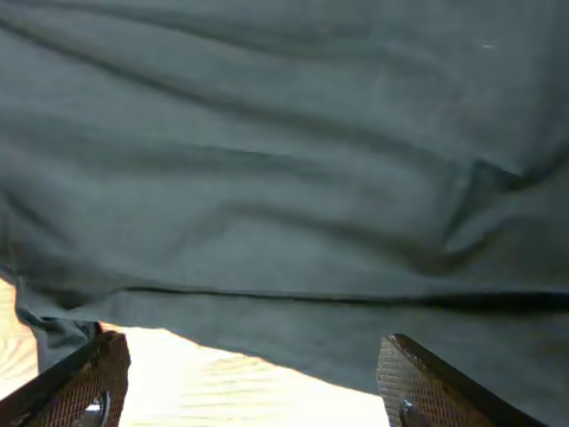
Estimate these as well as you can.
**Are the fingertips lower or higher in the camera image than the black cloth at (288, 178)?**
lower

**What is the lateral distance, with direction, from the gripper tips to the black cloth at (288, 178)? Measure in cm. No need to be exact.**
right 2 cm

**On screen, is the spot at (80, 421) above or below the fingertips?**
below

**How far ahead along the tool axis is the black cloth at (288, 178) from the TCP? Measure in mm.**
120 mm

